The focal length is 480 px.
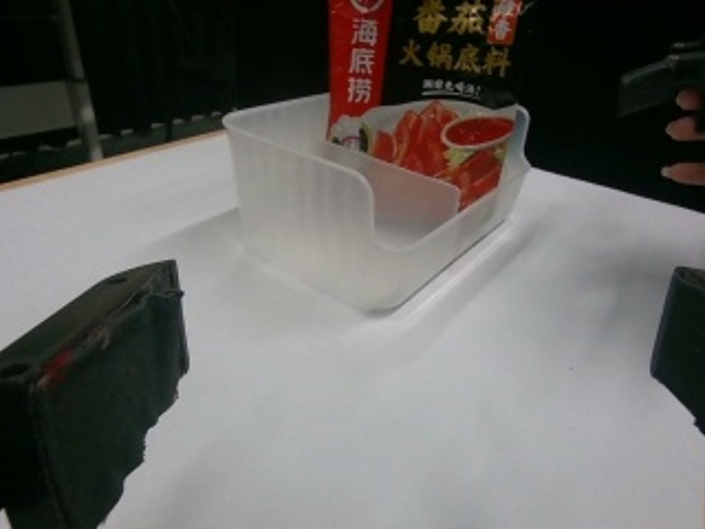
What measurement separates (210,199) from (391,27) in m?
0.204

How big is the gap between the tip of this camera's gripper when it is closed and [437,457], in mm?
131

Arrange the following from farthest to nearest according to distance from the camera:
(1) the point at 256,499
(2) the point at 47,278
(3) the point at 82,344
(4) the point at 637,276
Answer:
(4) the point at 637,276 > (2) the point at 47,278 > (1) the point at 256,499 > (3) the point at 82,344

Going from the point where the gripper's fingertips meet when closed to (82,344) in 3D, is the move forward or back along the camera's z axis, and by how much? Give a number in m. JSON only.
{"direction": "back", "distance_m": 0.045}

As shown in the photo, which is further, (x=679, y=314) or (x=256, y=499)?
(x=256, y=499)

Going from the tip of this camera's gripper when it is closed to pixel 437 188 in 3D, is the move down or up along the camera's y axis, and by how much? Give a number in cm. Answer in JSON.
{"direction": "up", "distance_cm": 5.9}

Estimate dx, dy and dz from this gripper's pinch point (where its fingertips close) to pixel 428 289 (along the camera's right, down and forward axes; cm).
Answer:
(3.7, 1.0, 21.3)

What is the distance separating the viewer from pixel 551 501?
0.198 m

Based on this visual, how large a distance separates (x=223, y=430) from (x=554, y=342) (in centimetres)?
19.6

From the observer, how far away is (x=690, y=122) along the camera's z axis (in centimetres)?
31.9

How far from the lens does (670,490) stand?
0.674 feet

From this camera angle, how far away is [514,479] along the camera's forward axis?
0.206 meters

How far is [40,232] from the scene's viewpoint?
1.154ft

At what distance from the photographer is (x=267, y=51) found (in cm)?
150.0

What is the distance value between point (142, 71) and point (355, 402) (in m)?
2.528

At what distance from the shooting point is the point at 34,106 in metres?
1.600

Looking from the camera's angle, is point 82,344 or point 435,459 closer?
point 82,344

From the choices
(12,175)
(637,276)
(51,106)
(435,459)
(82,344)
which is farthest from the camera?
(12,175)

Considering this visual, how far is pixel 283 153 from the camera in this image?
267 millimetres

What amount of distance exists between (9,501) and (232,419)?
0.551 feet

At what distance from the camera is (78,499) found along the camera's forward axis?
0.217ft

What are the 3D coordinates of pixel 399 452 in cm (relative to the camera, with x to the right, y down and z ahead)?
(2.2, 8.5, 21.4)

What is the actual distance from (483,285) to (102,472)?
0.964 feet

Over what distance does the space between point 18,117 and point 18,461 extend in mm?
1905

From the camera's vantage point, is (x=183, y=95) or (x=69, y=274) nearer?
(x=69, y=274)

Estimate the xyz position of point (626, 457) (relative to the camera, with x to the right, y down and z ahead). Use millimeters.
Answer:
(130, 91, 219)

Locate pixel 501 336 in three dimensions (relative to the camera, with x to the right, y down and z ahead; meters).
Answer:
(0.091, 0.044, 0.289)
